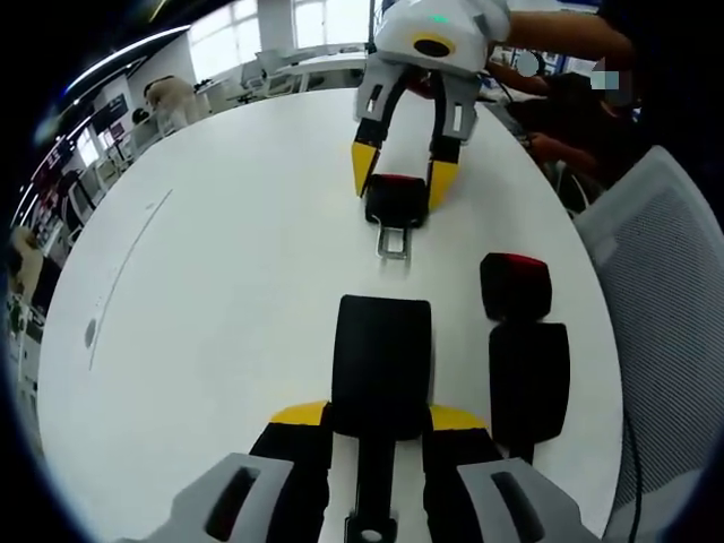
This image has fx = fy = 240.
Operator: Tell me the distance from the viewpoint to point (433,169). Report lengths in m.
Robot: Around 0.177 m.
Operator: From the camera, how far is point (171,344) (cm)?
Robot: Around 14.5 cm.
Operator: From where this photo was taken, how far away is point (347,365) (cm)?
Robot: Around 10.8 cm.
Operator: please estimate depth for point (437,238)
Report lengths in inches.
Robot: Around 7.6 in.
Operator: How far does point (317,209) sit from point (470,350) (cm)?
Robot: Around 17.5 cm.
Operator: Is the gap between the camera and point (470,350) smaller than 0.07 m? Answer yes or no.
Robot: No.
